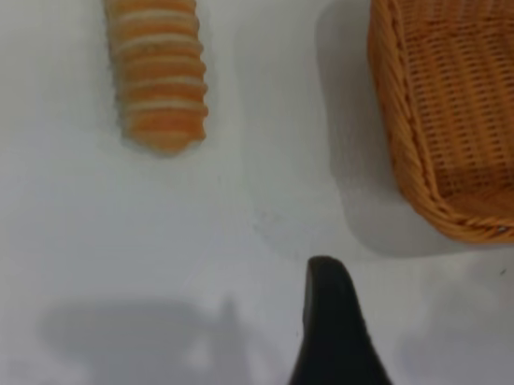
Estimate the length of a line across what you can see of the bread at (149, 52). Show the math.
Physical size ~ 5.8 cm
Edge pixels: (110, 58), (202, 45)
Size in the image = sqrt((202 - 110)**2 + (58 - 45)**2) = 93 px
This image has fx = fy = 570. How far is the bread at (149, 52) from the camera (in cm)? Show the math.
Distance from the camera = focal length * physical size / size in the image = 570 * 5.8 / 93 = 35.5 cm
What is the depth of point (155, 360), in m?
0.334
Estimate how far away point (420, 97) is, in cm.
41.7
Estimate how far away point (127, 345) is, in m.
0.334
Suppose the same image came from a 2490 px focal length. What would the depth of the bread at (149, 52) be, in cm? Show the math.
Distance from the camera = focal length * physical size / size in the image = 2490 * 5.8 / 93 = 155.3 cm
